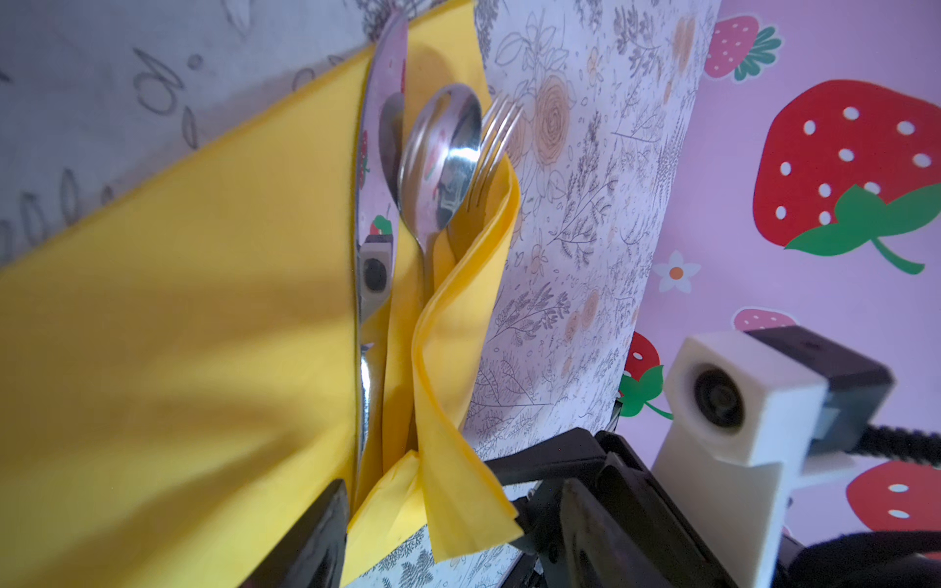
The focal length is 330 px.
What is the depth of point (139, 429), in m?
0.07
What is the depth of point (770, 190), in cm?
43.1
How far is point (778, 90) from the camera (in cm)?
41.3
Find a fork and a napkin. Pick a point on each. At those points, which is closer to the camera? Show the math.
Fork: at (501, 117), depth ≈ 14.0 cm
Napkin: at (178, 319), depth ≈ 7.2 cm
Depths: 7.2 < 14.0
Answer: napkin
